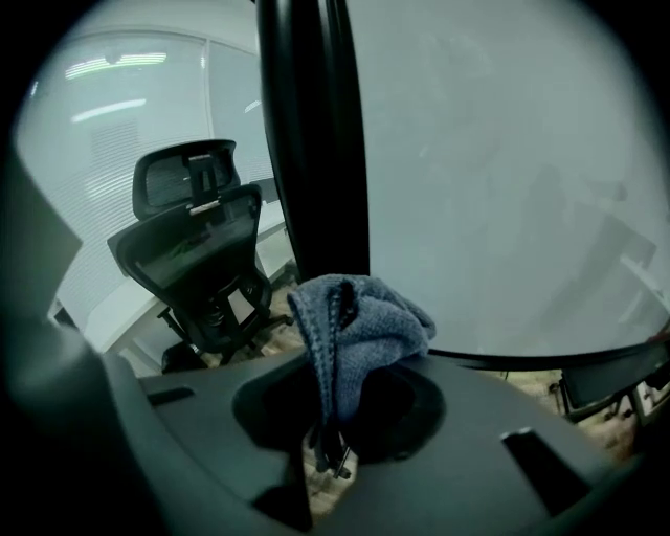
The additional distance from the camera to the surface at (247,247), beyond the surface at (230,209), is 175 millimetres.
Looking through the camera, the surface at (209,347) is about 551 millimetres away.
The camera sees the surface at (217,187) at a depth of 327 millimetres.
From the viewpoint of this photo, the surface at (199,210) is 316 millimetres away.
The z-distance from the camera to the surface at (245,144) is 1023 millimetres.
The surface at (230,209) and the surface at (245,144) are 1154 millimetres apart.
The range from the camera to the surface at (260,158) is 1195 millimetres.
